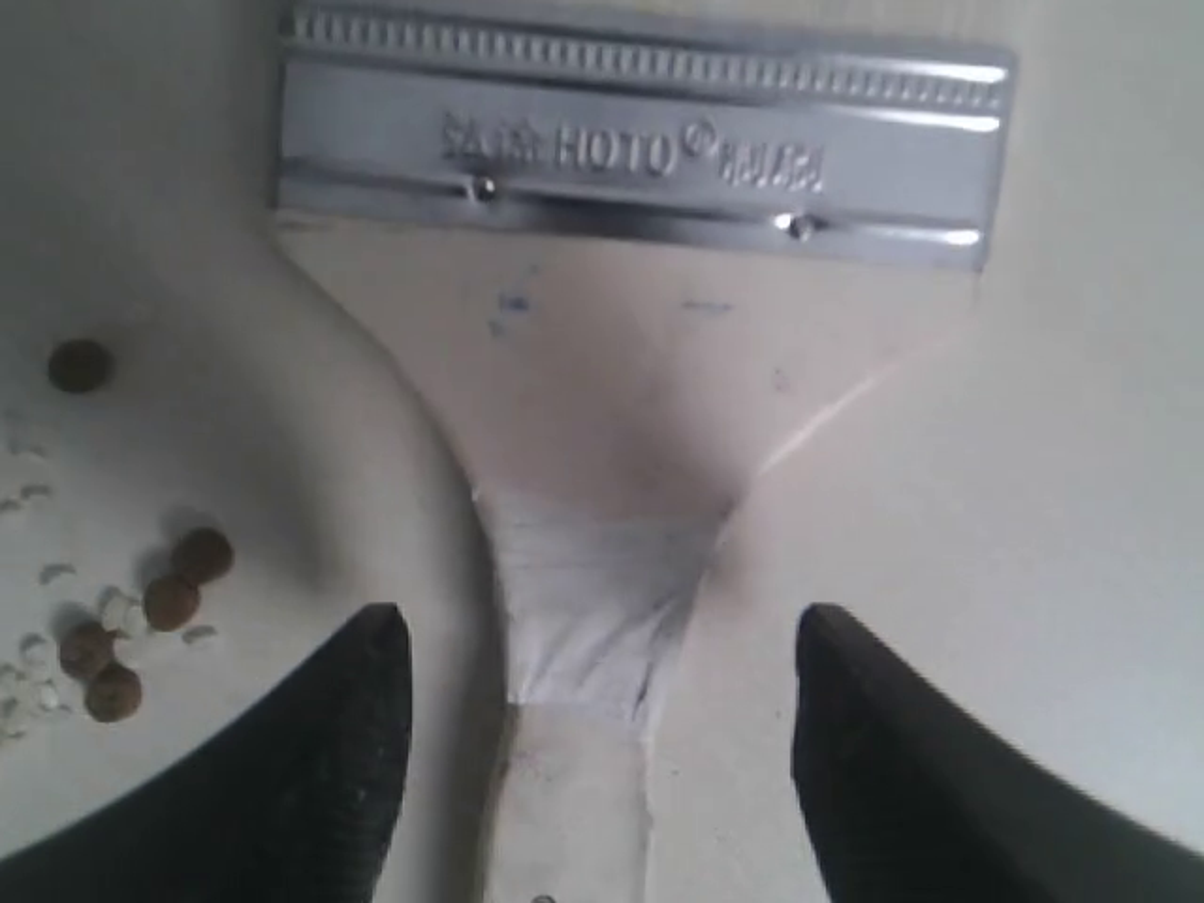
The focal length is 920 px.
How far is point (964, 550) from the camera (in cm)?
14.2
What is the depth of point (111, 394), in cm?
13.4
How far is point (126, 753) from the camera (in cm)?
14.1
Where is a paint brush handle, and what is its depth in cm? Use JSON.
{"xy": [570, 804], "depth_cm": 13.7}
